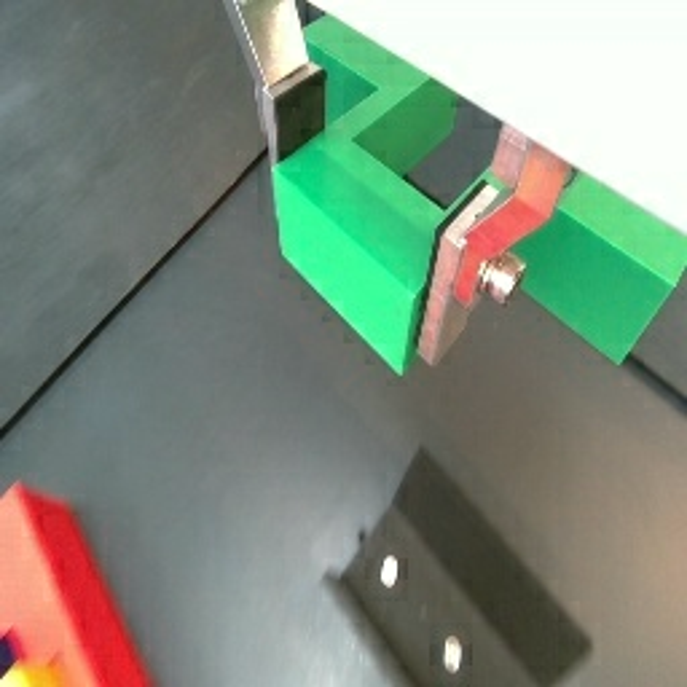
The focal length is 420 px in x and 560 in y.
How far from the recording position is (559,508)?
279mm

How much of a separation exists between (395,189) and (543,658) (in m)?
0.220

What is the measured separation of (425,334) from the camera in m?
0.132

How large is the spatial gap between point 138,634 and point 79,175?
286 millimetres

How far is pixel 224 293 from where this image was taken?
0.383 meters

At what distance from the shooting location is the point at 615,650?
9.78 inches

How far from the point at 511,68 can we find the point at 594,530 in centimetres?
27.7

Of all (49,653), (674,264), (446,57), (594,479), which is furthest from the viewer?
(594,479)

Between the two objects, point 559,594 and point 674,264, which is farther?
point 559,594

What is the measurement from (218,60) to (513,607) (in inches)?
16.39

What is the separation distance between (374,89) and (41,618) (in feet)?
0.959

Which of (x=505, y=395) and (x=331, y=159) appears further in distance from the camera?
(x=505, y=395)

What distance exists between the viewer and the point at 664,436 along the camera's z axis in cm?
28.5

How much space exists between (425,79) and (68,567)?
31.1 cm

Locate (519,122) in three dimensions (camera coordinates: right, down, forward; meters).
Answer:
(0.031, -0.029, 0.071)

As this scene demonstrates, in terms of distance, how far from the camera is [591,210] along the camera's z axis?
0.140 m

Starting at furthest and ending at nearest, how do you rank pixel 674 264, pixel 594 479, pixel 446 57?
pixel 594 479 > pixel 674 264 > pixel 446 57

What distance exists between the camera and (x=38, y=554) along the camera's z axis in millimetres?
267

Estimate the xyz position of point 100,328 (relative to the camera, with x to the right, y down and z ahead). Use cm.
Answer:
(-22.1, -1.3, 39.2)

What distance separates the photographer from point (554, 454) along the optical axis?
11.48 inches

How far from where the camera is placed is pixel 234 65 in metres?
0.406

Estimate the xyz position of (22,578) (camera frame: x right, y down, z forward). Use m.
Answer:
(-0.197, 0.110, 0.262)
